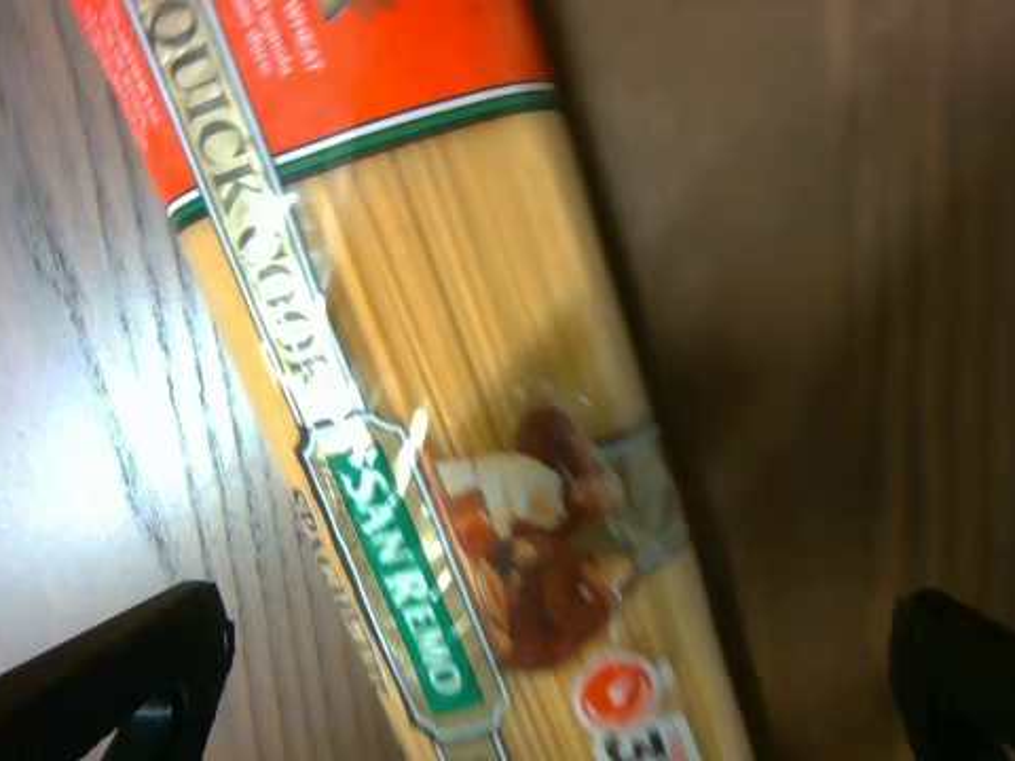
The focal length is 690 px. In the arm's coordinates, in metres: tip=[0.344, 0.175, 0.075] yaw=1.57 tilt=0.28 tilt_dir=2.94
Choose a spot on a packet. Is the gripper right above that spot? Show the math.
Packet: pixel (430, 425)
Where the gripper would land: (541, 488)
Error right in the picture: about -0.024 m
Error up in the picture: about 0.014 m
Picture right, in the arm's axes = (cos(yaw), sin(yaw)) = (cos(1.57), sin(1.57)) = (0.001, 1.000)
Picture up, in the arm's axes = (-sin(yaw), cos(yaw)) = (-1.000, 0.001)
Move = error right * picture right + error up * picture up = -0.024 * (0.001, 1.000) + 0.014 * (-1.000, 0.001) = (-0.014, -0.024) m
Target = tip + move = (0.344, 0.175) + (-0.014, -0.024) = (0.330, 0.151) m
Length of the move = sqrt((-0.014)^2 + (-0.024)^2) = 0.028 m
Lined up (within 0.02 m)? 0.028 >= 0.02, so no
